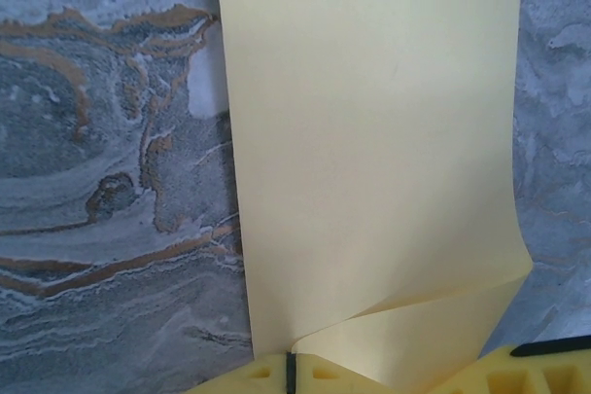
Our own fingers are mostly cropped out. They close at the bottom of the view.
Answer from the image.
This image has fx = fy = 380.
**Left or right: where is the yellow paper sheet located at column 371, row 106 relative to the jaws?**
right

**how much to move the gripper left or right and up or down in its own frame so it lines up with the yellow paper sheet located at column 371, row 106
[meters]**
right: 0.019 m, then up: 0.060 m

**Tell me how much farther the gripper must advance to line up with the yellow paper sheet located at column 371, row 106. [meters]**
0.027 m

